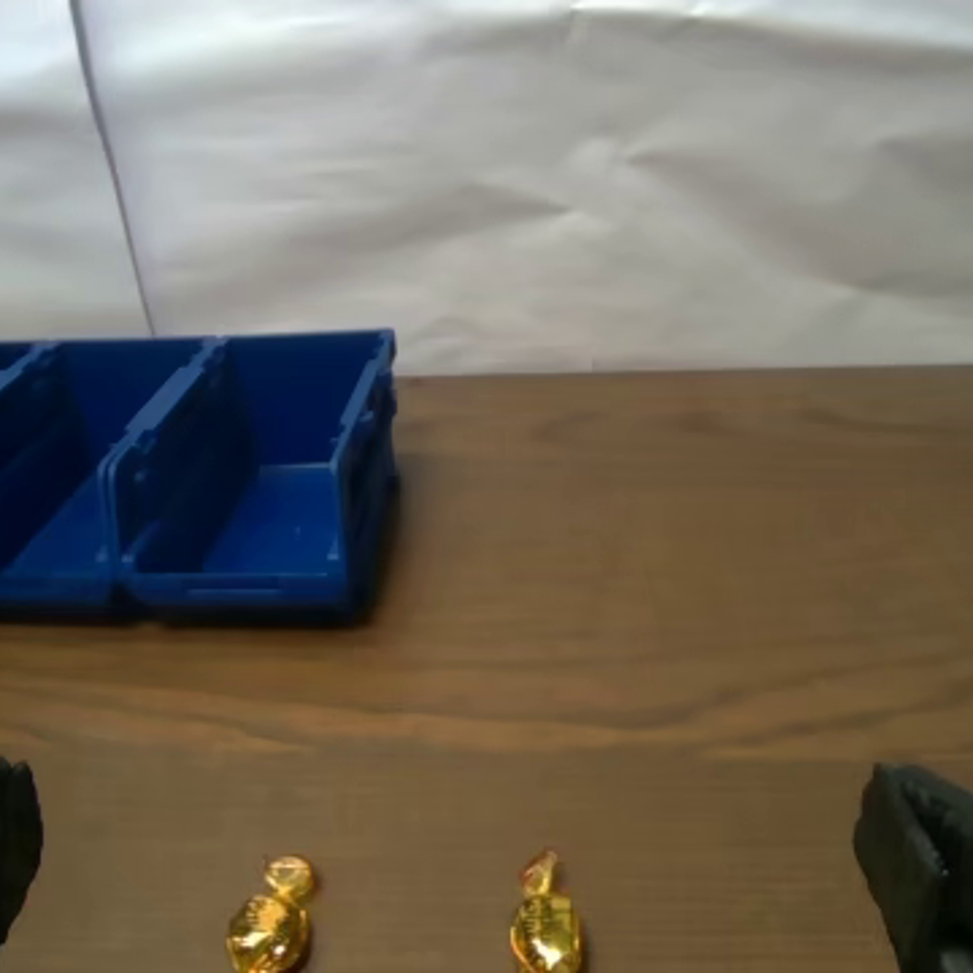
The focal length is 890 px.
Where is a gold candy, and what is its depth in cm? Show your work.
Position in the image: (274, 922)
Edges: (235, 911), (310, 919)
Size in the image = sqrt((310 - 235)**2 + (919 - 911)**2) = 75 px
Actual size ~ 2.2 cm
Distance from the camera = focal length * actual size / size in the image = 890 * 2.2 / 75 = 26.1 cm
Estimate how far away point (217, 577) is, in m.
0.363
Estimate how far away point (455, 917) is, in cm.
26.4
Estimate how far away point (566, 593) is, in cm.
39.6
